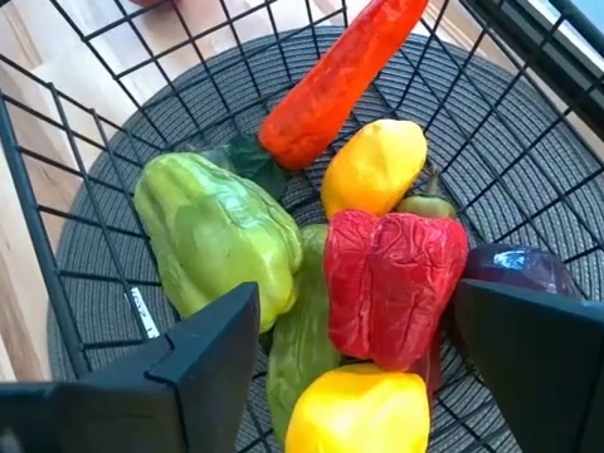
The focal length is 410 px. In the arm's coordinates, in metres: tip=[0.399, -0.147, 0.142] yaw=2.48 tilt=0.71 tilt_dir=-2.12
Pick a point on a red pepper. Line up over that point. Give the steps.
Red pepper: pixel (394, 259)
Spot straight below the gripper: (363, 328)
Gap right in the picture ≈ 0.016 m
Gap up in the picture ≈ 0.027 m
Picture right, in the arm's axes = (cos(yaw), sin(yaw)) = (cos(2.48), sin(2.48)) = (-0.789, 0.614)
Picture up, in the arm's axes = (-sin(yaw), cos(yaw)) = (-0.614, -0.789)
Move = gap right × picture right + gap up × picture up = 0.016 × (-0.789, 0.614) + 0.027 × (-0.614, -0.789) = (-0.029, -0.011) m
Goal = tip + move = (0.399, -0.147) + (-0.029, -0.011) = (0.370, -0.158) m
Length of the move = √((-0.029)² + (-0.011)²) = 0.031 m
Lined up before the move (within 0.02 m)? 0.031 ≥ 0.02, so no
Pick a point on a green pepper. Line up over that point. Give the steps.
Green pepper: pixel (223, 232)
Spot straight below the gripper: (363, 328)
Gap right in the picture ≈ -0.059 m
Gap up in the picture ≈ 0.040 m
Picture right, in the arm's axes = (cos(yaw), sin(yaw)) = (cos(2.48), sin(2.48)) = (-0.789, 0.614)
Picture up, in the arm's axes = (-sin(yaw), cos(yaw)) = (-0.614, -0.789)
Move = gap right × picture right + gap up × picture up = -0.059 × (-0.789, 0.614) + 0.040 × (-0.614, -0.789) = (0.022, -0.068) m
Goal = tip + move = (0.399, -0.147) + (0.022, -0.068) = (0.421, -0.215) m
Length of the move = √(0.022² + (-0.068)²) = 0.071 m
Lined up before the move (within 0.02 m)? 0.071 ≥ 0.02, so no
